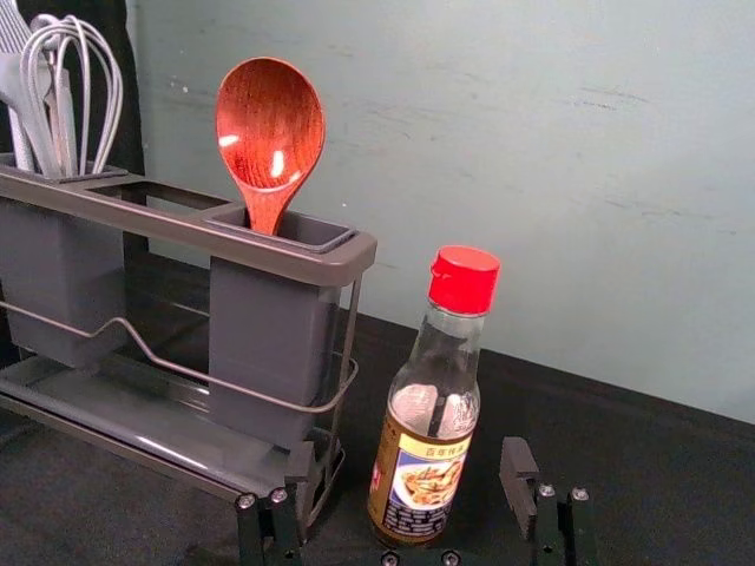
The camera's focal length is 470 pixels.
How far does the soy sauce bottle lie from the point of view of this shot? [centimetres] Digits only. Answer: 22.4
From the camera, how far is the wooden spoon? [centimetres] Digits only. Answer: 24.9
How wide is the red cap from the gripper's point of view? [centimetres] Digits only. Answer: 2.9
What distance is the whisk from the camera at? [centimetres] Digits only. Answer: 24.8
